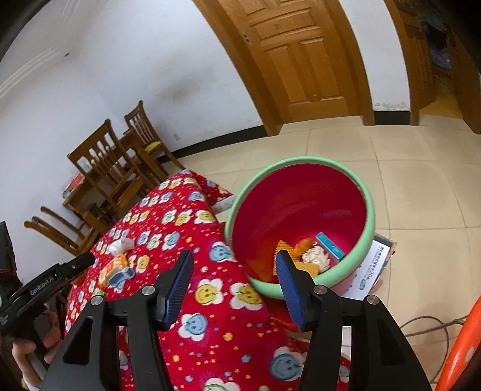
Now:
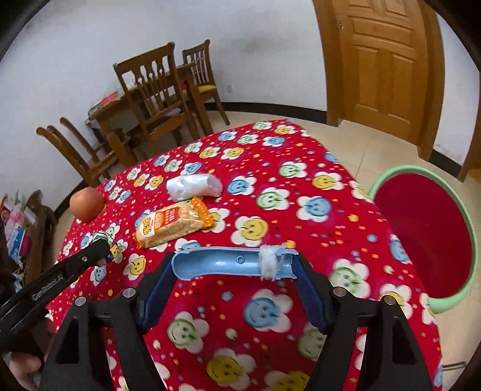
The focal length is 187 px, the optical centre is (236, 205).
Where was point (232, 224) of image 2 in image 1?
[136, 262]
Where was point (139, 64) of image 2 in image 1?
[87, 148]
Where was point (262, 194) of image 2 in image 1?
[150, 240]
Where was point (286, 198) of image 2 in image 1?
[159, 239]
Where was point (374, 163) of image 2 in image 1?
[318, 153]
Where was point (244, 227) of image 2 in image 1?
[140, 262]
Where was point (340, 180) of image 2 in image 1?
[190, 215]
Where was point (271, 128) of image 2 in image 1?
[167, 185]
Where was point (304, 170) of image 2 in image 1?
[174, 215]
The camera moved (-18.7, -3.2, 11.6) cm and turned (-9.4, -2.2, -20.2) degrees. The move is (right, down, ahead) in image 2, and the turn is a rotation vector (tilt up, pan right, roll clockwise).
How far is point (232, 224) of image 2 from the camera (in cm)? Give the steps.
Same point in image 1: (136, 262)
Lens distortion: too large to triangulate
Depth by eye ~ 20.0 cm
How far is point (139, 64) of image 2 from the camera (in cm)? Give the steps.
Same point in image 1: (87, 148)
Lens distortion: too large to triangulate
Depth by eye ~ 70.3 cm
